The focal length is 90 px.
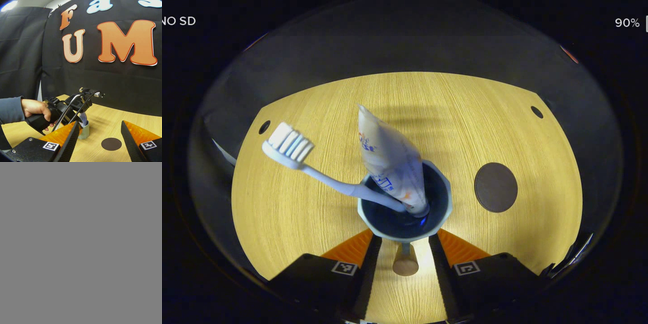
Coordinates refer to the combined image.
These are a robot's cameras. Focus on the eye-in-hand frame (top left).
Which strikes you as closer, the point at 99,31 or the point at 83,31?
the point at 99,31

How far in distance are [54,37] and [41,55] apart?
0.872ft

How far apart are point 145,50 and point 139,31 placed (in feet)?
0.42

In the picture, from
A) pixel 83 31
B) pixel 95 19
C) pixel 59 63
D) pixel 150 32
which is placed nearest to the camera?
pixel 150 32

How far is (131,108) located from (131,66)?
31.5cm

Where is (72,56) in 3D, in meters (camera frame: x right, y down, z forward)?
(-0.080, -0.241, 0.760)

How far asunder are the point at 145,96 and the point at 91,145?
1.390 feet

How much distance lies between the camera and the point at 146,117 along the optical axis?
0.41 meters

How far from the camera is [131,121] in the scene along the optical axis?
0.41m

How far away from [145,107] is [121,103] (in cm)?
17.0

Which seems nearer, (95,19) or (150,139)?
(150,139)

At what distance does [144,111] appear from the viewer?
1.468 feet

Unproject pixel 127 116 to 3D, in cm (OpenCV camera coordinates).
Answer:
(27.9, 25.2, 46.2)

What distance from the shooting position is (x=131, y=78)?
1.548 ft

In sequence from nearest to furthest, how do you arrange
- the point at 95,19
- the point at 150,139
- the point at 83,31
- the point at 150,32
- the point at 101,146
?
the point at 150,139 → the point at 101,146 → the point at 150,32 → the point at 95,19 → the point at 83,31

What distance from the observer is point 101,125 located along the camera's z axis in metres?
0.41

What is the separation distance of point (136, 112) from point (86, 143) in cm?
40.9

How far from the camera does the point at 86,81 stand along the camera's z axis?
28.10 inches

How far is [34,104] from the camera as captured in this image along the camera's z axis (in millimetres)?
200

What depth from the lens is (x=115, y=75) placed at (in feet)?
1.76

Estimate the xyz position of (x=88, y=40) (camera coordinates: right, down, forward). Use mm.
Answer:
(44, -335, 609)

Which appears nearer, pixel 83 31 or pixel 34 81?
pixel 83 31

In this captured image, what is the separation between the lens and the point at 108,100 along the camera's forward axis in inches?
24.11
